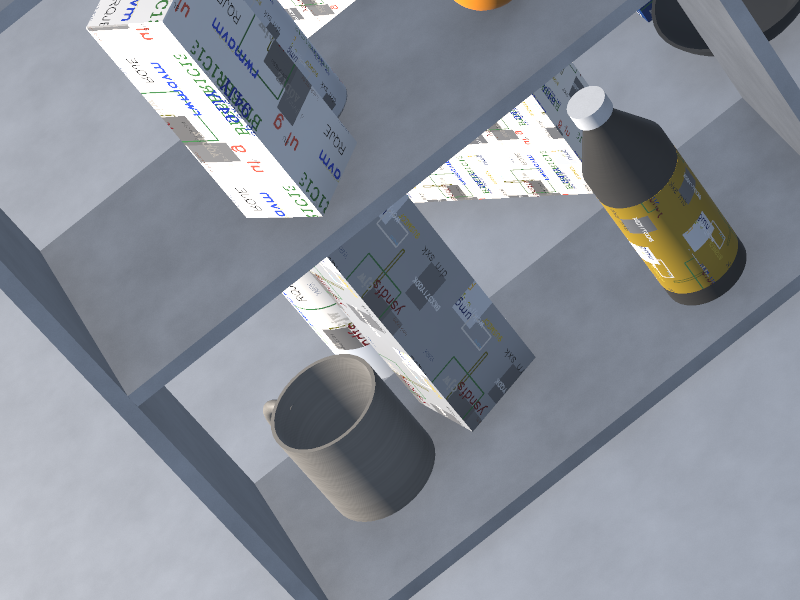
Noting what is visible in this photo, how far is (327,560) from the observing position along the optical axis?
252.5 cm

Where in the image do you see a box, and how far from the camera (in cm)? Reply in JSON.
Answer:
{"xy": [230, 100], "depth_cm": 221.2}

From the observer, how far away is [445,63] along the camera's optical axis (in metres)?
2.325

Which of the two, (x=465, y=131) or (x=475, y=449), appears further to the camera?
(x=475, y=449)

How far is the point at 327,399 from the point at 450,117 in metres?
0.340

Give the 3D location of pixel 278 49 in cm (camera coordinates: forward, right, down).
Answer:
(225.2, -8.0, -16.6)

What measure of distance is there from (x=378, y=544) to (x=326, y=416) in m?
0.112

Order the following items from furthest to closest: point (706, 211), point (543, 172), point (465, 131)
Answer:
point (543, 172)
point (706, 211)
point (465, 131)

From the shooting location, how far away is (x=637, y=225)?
2432mm

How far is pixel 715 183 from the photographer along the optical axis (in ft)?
8.410

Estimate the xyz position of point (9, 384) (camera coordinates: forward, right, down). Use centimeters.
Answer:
(286.7, -32.9, 7.1)

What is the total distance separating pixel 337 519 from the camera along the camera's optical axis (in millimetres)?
2547

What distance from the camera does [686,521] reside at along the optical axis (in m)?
2.386

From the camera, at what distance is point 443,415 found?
2556mm

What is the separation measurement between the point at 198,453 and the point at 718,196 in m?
0.447

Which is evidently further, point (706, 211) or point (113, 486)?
point (113, 486)

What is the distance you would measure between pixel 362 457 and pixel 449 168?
308 millimetres

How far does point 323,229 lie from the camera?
2.282 meters
